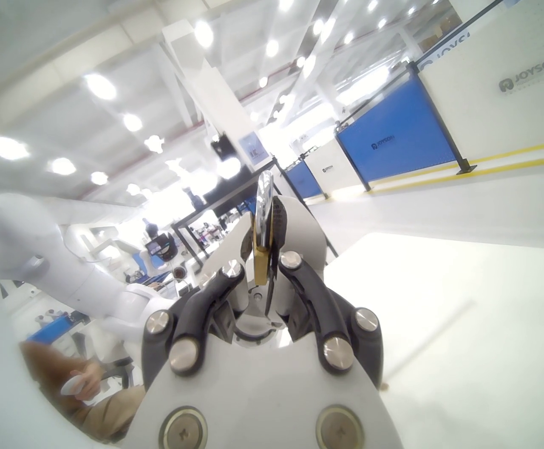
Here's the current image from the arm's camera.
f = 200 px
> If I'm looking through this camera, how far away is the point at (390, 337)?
About 35.0 cm from the camera.
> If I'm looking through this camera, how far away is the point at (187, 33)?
About 235.8 cm from the camera.
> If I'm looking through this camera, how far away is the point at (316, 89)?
About 574.5 cm from the camera.
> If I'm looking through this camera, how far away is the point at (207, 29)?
About 294.0 cm from the camera.
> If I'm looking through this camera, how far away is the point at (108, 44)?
About 223.2 cm from the camera.
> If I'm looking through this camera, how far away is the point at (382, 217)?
About 219.7 cm from the camera.
